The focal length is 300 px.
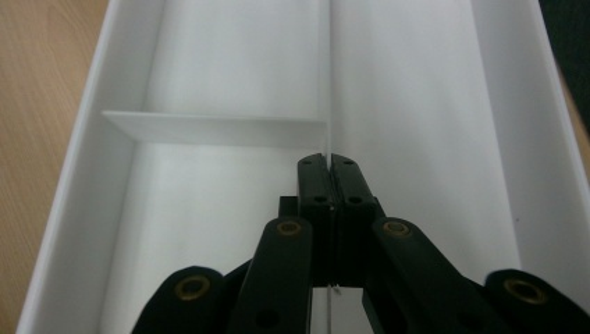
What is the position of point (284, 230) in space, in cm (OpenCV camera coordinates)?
(-0.2, 1.6, 7.4)

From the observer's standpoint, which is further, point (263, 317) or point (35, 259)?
point (35, 259)

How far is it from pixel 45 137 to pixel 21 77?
53mm

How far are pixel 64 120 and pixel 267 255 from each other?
267mm

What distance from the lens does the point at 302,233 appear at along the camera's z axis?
0.072m

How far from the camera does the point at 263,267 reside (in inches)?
2.38

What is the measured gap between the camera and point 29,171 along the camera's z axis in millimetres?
240

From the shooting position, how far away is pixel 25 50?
9.73 inches

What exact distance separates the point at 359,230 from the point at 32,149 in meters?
0.281

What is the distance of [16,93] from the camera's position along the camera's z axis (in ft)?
0.798

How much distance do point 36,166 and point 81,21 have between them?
0.128m

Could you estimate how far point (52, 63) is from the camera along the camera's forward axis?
0.821ft

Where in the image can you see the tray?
(91,230)

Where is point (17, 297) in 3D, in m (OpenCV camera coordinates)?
(-0.213, 0.100, 0.232)

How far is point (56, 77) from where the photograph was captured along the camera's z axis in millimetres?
250

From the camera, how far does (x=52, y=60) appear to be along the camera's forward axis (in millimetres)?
250

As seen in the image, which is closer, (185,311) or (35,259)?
(185,311)
